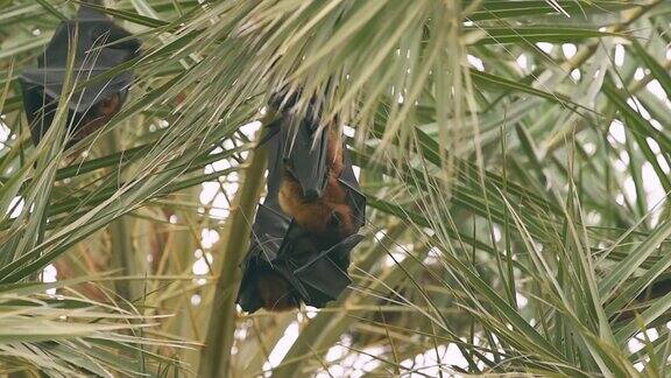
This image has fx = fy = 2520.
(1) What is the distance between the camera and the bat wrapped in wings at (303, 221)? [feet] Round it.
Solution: 10ft
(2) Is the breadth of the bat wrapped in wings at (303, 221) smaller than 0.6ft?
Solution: yes
